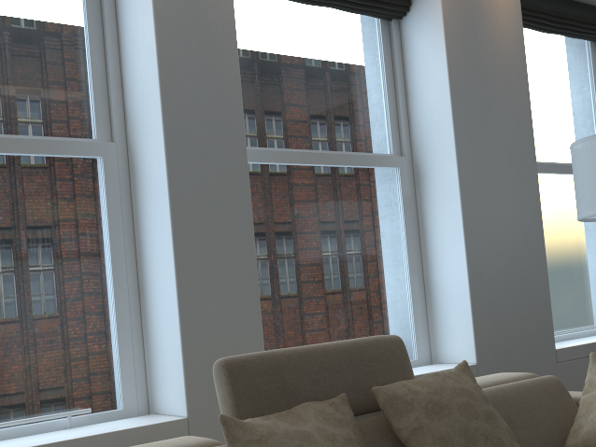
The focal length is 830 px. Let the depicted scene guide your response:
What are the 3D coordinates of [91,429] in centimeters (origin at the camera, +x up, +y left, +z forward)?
(-80, 80, 318)

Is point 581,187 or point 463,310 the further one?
point 463,310

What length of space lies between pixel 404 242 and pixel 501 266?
1.79 feet

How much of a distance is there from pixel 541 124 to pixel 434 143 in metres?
1.34

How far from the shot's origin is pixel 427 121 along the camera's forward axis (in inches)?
181

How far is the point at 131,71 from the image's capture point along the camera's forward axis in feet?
11.7

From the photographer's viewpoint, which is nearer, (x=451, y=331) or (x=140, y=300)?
(x=140, y=300)

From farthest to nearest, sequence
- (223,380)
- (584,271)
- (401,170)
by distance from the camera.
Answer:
(584,271) > (401,170) > (223,380)

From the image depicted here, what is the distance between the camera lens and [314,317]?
4.14m

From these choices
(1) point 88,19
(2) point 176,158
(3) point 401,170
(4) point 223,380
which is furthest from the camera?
(3) point 401,170

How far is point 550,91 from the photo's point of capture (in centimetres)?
565

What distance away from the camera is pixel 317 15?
4.45 m

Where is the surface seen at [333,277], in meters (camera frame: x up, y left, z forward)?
(-0.28, -0.18, 4.24)

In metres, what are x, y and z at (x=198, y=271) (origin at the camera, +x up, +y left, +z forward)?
(-0.20, 0.41, 3.38)

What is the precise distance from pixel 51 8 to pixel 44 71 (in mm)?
277

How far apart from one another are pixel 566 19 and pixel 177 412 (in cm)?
387

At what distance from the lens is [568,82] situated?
5.79 m

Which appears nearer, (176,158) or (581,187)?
(176,158)

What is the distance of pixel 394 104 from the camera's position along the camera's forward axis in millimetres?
4706

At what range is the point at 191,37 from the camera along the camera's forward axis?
11.5 ft

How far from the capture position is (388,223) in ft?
14.8

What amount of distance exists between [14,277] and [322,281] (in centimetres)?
155

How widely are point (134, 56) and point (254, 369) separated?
1.59m
